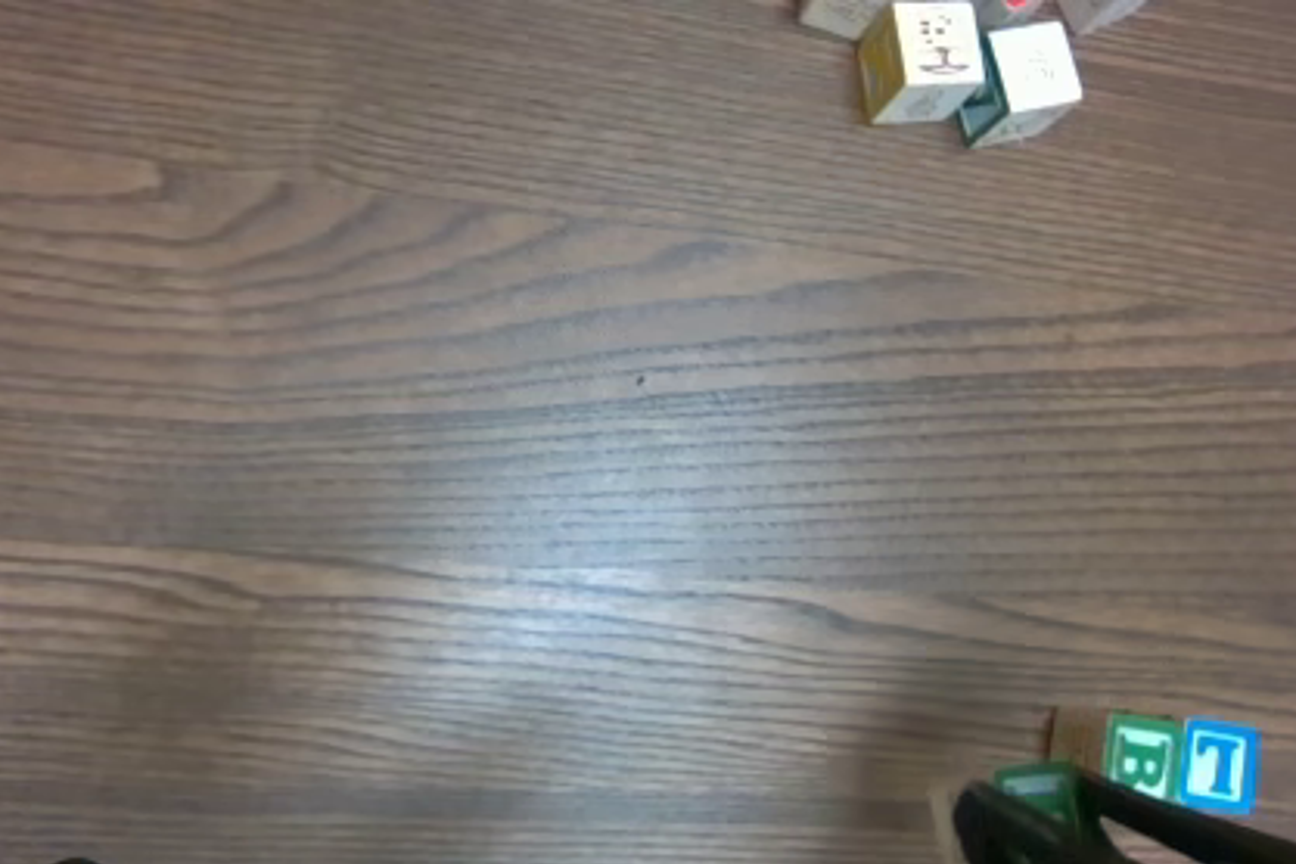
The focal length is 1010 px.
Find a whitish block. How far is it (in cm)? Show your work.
Pixel: (921, 45)
Opposite edges: (859, 63), (983, 63)
Apparent size = 983 − 859 = 124 px
Real size ≈ 4.2 cm
Depth = focal length × real size ÷ apparent size = 1010 × 4.2 ÷ 124 = 34.2 cm
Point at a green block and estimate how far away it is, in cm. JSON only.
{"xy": [1142, 741], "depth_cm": 34.0}
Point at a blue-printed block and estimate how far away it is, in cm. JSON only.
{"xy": [1226, 747], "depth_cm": 34.6}
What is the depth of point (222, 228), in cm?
31.9
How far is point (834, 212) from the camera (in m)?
0.364
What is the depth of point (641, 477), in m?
0.342
